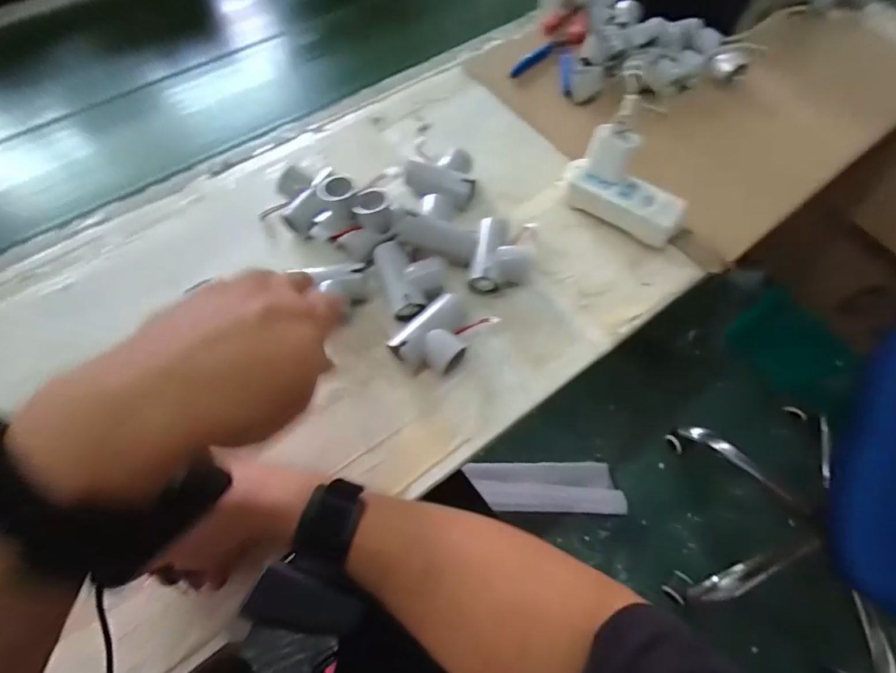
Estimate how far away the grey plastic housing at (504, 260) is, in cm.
44.8
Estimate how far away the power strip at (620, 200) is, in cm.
48.2
